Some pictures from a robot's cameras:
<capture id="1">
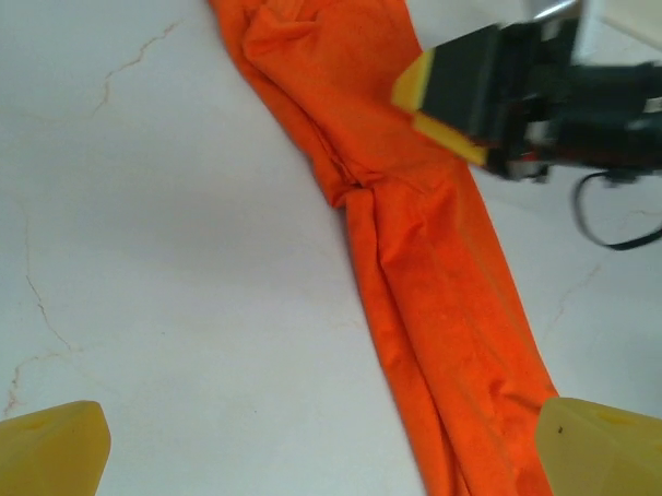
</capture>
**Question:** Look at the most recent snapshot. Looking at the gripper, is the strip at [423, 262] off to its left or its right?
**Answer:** Right.

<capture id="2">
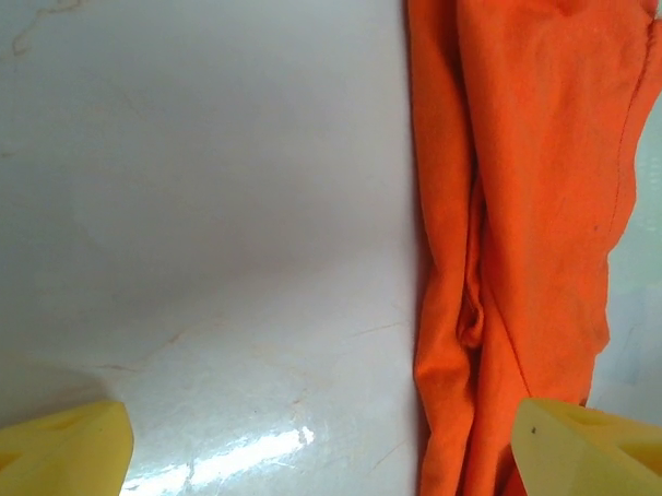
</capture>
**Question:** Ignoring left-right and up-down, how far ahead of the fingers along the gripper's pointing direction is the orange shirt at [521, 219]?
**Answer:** 69 mm.

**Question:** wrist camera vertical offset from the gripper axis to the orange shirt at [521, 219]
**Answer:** Up by 22 mm.

